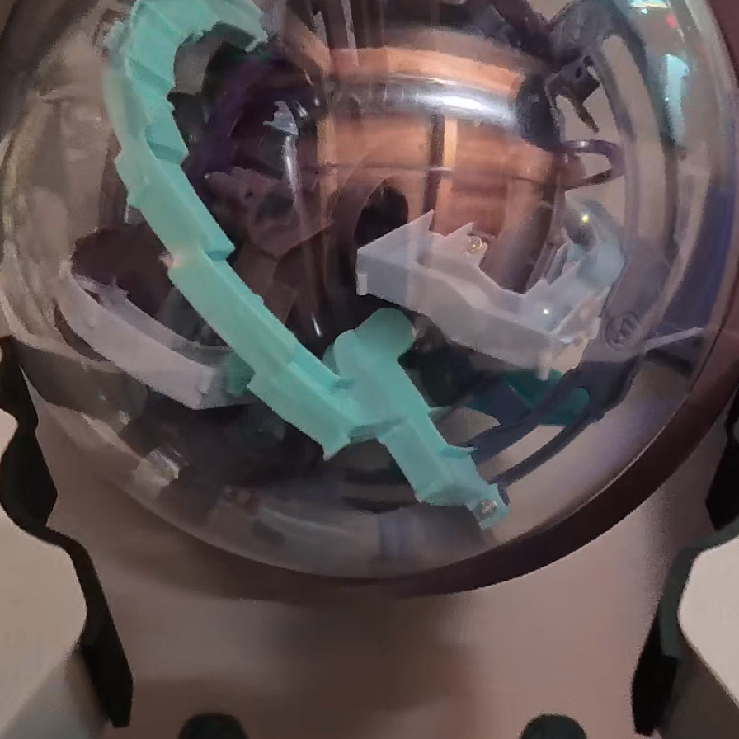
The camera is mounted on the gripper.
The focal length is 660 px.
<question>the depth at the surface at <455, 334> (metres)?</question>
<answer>Roughly 0.101 metres from the viewpoint.</answer>
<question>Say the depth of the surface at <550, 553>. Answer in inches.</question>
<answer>The surface at <550, 553> sits about 4.7 inches away.</answer>
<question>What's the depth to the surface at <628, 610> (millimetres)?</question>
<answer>Estimated at 222 millimetres.</answer>
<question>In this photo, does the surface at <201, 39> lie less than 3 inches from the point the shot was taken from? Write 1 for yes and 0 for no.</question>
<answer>0</answer>
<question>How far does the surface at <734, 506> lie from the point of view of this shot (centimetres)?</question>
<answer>The camera is 9.5 centimetres from the surface at <734, 506>.</answer>
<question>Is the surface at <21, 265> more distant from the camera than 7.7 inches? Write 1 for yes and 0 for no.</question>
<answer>0</answer>
